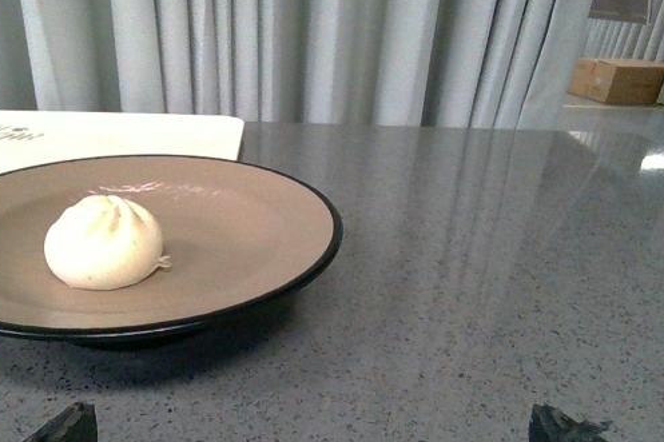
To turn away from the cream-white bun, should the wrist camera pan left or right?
right
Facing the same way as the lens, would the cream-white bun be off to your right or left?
left
